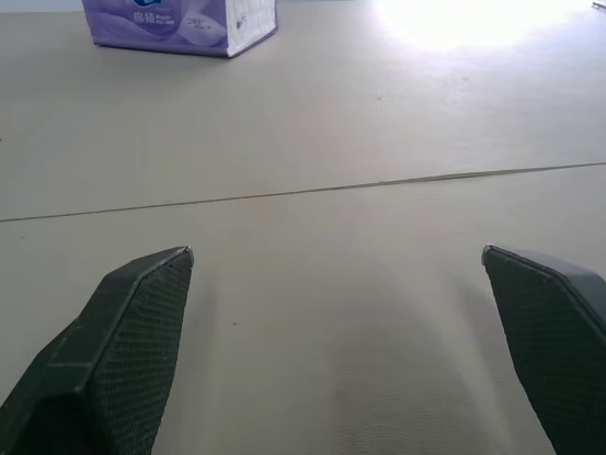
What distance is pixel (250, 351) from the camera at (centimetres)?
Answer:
Depth: 10.8 centimetres.
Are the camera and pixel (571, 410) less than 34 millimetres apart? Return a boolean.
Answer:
False
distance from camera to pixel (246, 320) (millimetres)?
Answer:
Roughly 115 millimetres from the viewpoint.
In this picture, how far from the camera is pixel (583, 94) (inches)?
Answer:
It's about 9.8 inches away.
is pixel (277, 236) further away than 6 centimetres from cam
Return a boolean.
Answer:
True
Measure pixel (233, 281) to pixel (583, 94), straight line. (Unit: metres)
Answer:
About 0.240 metres, straight-line.
